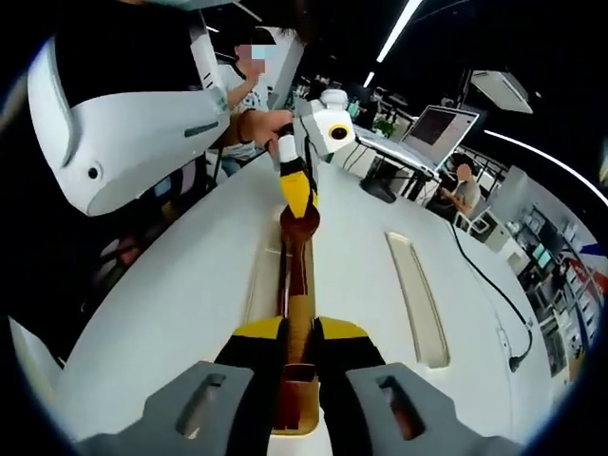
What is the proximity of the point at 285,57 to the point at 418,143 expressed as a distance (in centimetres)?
442.9

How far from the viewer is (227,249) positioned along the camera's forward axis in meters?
0.20

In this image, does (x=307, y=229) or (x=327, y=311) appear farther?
(x=307, y=229)

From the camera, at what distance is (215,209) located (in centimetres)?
24.8

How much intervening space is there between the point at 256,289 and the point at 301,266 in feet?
0.17

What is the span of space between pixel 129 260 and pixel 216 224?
114 millimetres

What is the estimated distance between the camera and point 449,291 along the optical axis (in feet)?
0.88

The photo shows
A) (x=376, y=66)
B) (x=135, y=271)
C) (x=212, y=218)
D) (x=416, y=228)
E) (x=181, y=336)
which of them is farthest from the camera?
(x=376, y=66)

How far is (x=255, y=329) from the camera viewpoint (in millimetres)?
89

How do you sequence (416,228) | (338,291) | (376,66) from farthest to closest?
(376,66) → (416,228) → (338,291)

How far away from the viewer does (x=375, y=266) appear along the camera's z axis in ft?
0.85

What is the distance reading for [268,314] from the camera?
16.1cm

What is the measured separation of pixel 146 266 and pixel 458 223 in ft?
8.30

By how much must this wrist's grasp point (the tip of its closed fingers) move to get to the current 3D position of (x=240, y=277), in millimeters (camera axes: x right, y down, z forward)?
(-69, -7, 55)

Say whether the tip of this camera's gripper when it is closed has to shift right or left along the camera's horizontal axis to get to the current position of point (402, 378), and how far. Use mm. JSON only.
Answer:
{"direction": "right", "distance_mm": 23}

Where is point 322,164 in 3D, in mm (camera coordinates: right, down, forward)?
(61, -175, 537)

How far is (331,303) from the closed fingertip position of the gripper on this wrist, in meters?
0.07

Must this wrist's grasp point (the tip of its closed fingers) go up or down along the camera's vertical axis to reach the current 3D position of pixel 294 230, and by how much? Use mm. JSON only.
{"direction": "up", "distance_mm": 53}

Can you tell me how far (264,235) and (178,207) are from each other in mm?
117

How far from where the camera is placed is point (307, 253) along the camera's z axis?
0.608 feet

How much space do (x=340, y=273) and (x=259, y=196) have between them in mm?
170

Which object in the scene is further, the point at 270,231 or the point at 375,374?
the point at 270,231

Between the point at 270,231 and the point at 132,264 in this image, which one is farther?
the point at 270,231

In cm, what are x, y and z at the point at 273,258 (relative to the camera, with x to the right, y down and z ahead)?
(-3.0, 3.4, 21.6)

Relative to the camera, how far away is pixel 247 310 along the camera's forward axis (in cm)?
15.8

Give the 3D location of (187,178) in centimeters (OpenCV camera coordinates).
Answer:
(-13.8, -6.1, 21.3)

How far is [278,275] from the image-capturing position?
0.656 ft
